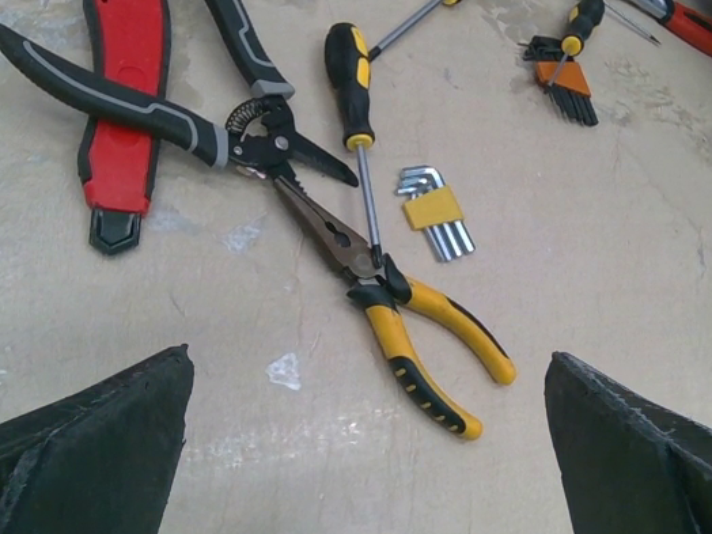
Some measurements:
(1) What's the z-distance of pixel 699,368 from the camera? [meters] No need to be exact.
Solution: 0.38 m
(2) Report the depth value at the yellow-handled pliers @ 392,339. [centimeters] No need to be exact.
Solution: 29 cm
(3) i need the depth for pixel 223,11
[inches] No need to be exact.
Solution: 12 in
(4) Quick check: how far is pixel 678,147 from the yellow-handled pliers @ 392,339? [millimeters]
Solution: 336 mm
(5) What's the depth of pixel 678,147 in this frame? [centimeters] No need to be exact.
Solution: 46 cm
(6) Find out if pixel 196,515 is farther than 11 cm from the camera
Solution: Yes
